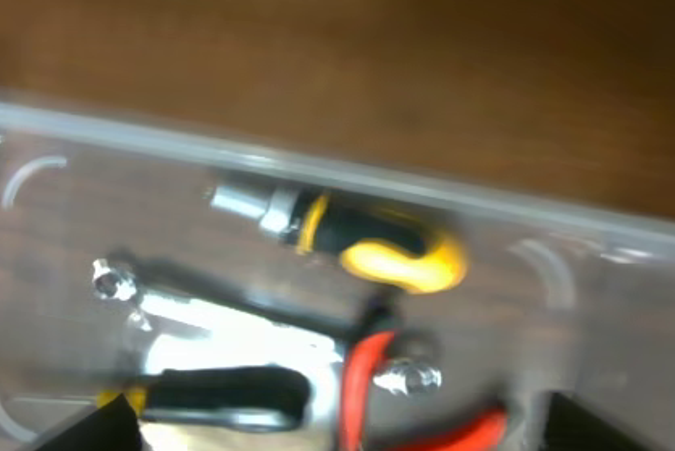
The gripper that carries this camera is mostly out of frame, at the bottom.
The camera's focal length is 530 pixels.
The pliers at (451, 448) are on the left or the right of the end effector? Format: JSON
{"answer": "right"}
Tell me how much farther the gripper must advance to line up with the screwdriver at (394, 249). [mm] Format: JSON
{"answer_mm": 126}
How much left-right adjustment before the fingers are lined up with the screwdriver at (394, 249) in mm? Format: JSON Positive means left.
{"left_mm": -23}
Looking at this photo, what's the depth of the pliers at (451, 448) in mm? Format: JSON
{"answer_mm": 254}
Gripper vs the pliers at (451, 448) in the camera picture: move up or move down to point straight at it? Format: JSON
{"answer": "down"}
